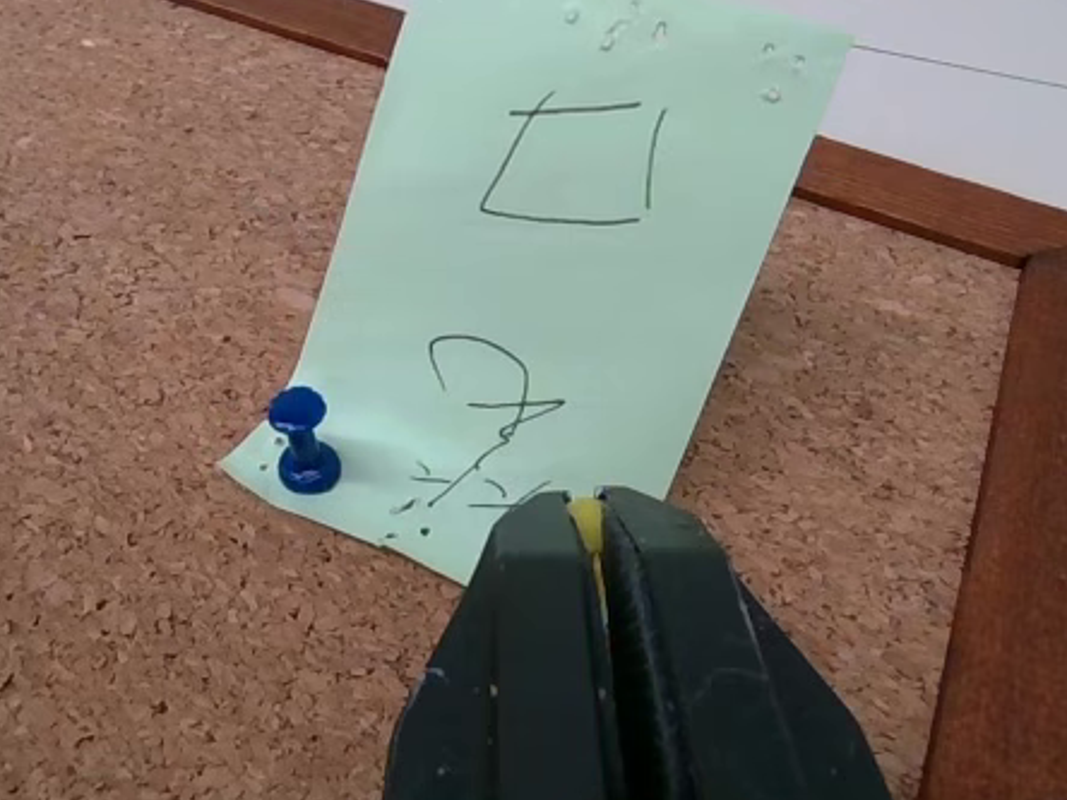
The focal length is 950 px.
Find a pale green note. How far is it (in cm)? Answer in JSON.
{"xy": [587, 142], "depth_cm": 11.2}
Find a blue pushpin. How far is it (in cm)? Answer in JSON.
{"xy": [311, 462], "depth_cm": 11.4}
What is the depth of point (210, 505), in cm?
11.2
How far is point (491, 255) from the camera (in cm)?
11.6
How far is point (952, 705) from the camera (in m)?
0.10
